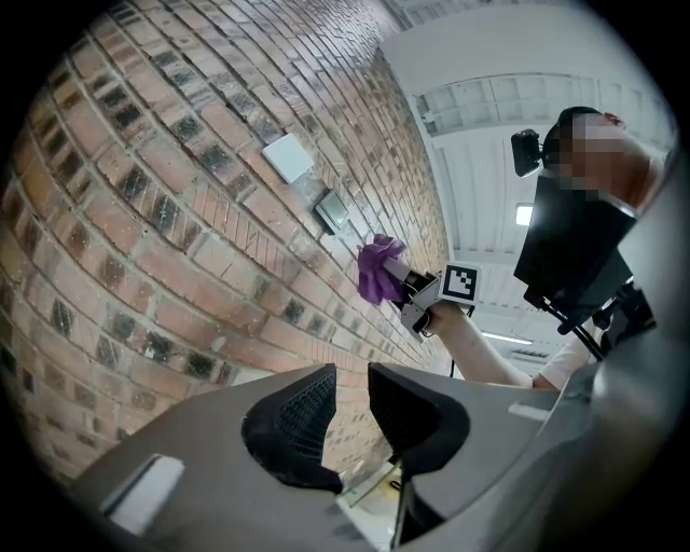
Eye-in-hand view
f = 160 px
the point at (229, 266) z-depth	24 centimetres
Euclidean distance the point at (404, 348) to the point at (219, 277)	95 centimetres
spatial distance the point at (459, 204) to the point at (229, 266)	199 centimetres
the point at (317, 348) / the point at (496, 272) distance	255 centimetres
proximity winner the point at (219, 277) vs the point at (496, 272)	The point at (219, 277)
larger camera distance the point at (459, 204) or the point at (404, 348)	The point at (459, 204)
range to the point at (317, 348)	41 centimetres
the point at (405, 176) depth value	69 centimetres
